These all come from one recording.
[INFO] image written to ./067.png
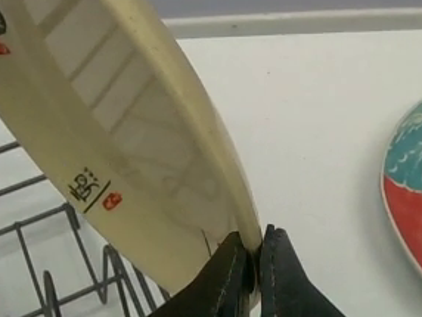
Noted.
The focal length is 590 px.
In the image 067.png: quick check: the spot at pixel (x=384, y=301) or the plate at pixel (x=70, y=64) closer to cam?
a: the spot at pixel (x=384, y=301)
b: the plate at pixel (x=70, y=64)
b
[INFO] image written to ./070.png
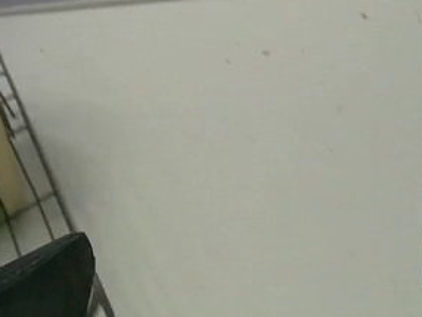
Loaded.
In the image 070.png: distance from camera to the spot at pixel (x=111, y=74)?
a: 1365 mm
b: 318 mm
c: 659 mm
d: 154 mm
c
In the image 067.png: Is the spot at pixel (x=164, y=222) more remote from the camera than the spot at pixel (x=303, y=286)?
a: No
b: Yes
b
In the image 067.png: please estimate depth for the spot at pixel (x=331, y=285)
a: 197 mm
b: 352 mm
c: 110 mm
b
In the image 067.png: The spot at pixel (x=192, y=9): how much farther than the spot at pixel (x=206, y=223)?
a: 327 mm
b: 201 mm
a
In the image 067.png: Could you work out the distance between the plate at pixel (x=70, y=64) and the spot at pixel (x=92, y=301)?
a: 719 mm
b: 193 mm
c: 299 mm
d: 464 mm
b
